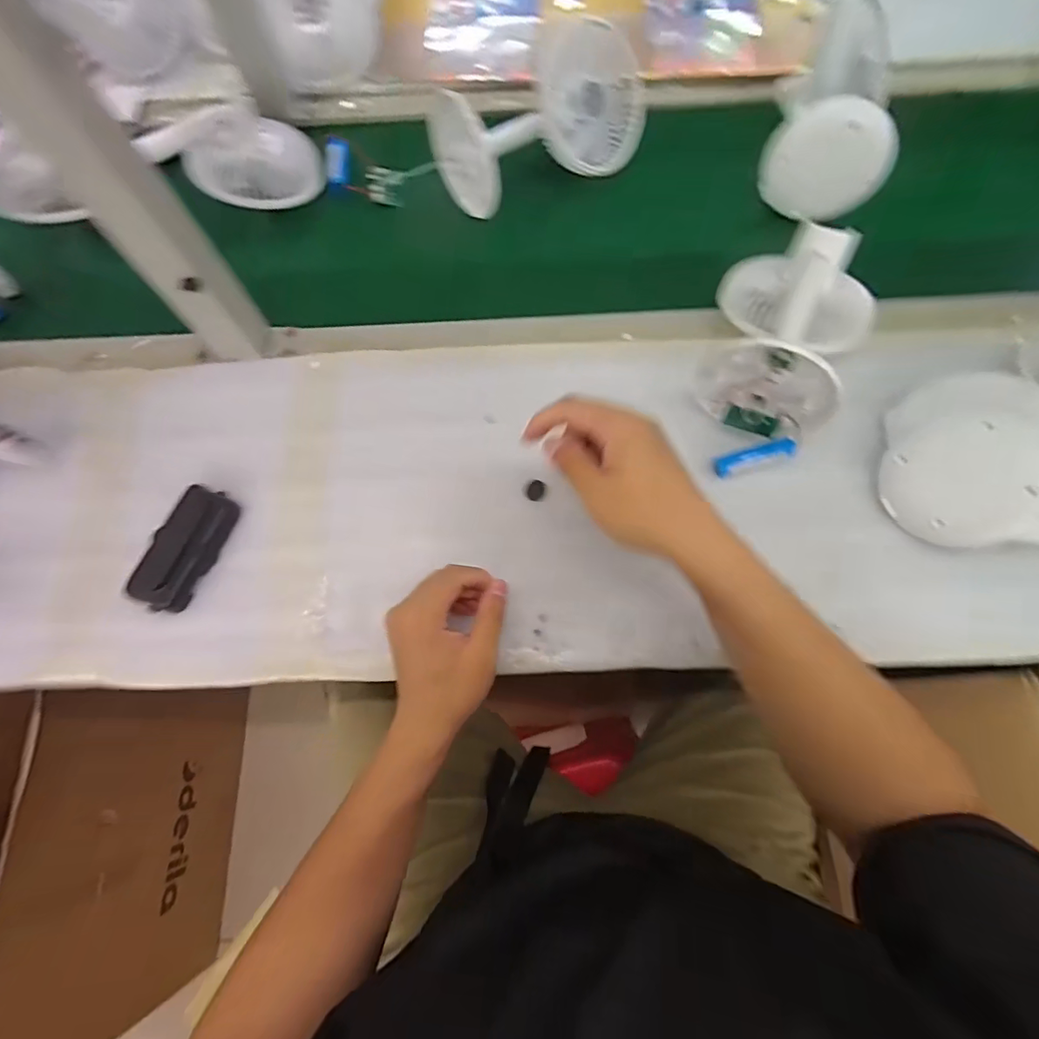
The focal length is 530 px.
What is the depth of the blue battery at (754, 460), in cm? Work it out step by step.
Opposite edges: (712, 470), (797, 443)
Physical span ≈ 7.7 cm
Apparent span = √((797 − 712)² + (470 − 443)²) = 89 px
Depth = focal length × physical span / apparent span = 530 × 7.7 / 89 = 45.9 cm
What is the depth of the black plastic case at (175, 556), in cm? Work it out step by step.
Opposite edges: (221, 491), (151, 611)
Physical span ≈ 11.8 cm
Apparent span = √((221 − 151)² + (611 − 491)²) = 139 px
Depth = focal length × physical span / apparent span = 530 × 11.8 / 139 = 45.0 cm
